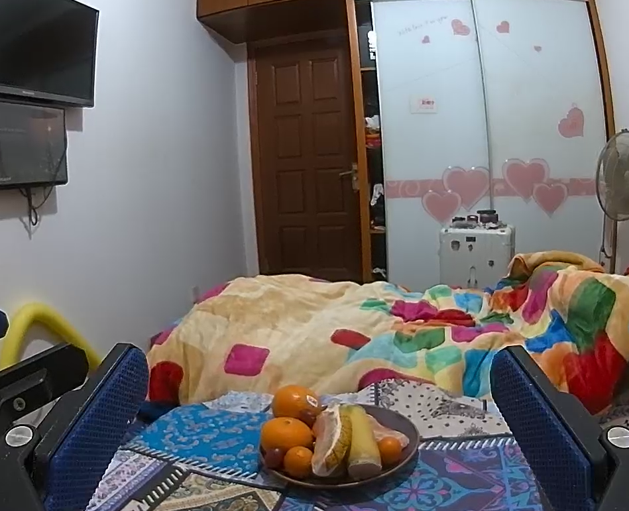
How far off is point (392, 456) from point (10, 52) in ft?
4.924

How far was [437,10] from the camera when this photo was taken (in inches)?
79.40

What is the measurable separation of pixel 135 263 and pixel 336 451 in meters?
1.721

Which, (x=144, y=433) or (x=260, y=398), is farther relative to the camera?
(x=260, y=398)

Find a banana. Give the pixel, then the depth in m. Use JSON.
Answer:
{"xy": [363, 437], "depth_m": 0.419}

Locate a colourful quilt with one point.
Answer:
[395, 327]

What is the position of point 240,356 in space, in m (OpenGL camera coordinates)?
(-0.159, -0.220, -0.861)

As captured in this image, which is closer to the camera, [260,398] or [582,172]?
[260,398]

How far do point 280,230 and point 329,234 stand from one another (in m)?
0.379

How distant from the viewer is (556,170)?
78.44 inches

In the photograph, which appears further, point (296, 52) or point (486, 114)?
point (296, 52)

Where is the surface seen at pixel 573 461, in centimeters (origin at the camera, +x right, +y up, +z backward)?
(5.6, -4.6, -6.8)

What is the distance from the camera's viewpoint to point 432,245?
2255mm

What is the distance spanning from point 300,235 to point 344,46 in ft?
4.775

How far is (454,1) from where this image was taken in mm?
1978

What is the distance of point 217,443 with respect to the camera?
0.504m

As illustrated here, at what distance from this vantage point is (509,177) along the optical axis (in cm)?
207.9

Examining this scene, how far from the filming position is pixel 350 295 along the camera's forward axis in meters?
1.229

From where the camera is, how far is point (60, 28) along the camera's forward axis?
115.1 cm
